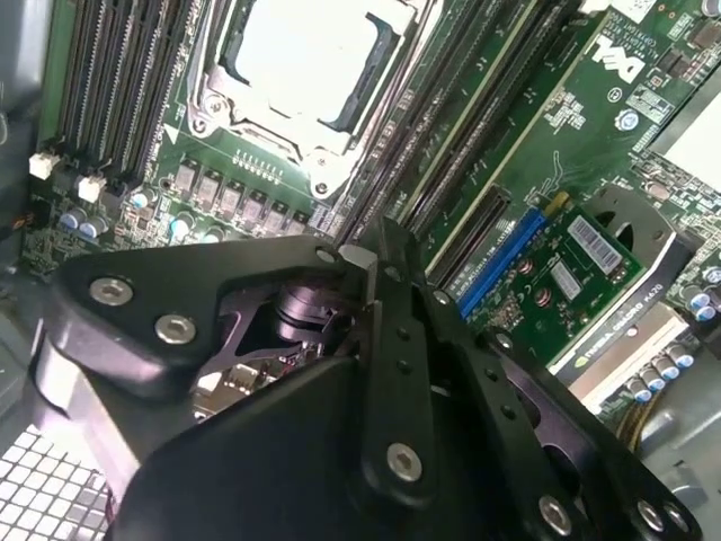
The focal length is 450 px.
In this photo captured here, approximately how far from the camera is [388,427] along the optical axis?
69 mm

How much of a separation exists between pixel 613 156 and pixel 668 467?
157mm

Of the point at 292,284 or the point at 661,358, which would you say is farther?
the point at 661,358

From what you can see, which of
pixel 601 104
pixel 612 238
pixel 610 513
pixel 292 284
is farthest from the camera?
pixel 601 104

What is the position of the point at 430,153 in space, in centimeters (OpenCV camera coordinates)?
(2.9, -4.6, 18.2)

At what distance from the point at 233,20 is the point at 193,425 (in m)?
0.147

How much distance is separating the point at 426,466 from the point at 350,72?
5.59 inches

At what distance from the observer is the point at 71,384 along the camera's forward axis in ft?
0.228

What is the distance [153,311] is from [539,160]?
0.532 ft

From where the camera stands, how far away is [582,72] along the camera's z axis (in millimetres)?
165

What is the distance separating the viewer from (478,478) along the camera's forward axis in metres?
0.076

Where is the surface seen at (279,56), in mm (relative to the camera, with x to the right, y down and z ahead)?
(-29, -77, 162)

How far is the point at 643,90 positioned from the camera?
0.167 metres

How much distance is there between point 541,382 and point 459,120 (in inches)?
4.18

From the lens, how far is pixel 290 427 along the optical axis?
0.228 feet

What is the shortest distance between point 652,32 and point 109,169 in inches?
8.56

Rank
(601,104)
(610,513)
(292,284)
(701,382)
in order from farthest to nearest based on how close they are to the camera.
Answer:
1. (701,382)
2. (601,104)
3. (292,284)
4. (610,513)

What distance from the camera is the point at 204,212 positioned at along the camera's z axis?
0.203 meters

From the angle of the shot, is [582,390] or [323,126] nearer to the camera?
[323,126]

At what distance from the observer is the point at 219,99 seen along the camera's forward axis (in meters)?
0.173

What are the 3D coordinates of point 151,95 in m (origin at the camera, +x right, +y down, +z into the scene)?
(-0.082, -0.068, 0.176)

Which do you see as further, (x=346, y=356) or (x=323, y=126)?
(x=323, y=126)

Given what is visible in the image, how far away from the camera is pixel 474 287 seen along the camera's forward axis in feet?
0.688
